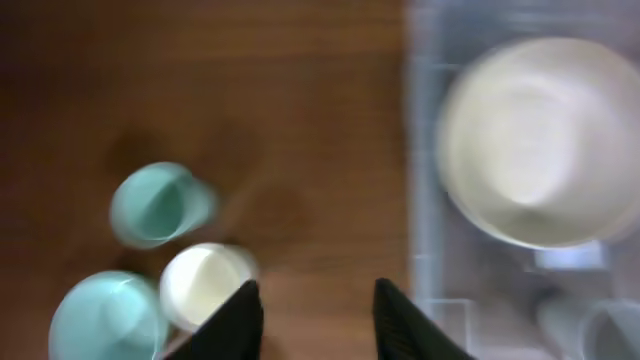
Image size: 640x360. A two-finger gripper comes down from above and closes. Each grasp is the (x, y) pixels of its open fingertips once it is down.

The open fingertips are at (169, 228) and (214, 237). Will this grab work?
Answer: No

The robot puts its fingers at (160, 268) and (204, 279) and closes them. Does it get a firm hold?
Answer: Yes

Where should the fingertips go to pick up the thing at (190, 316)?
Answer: [[159, 275], [229, 238]]

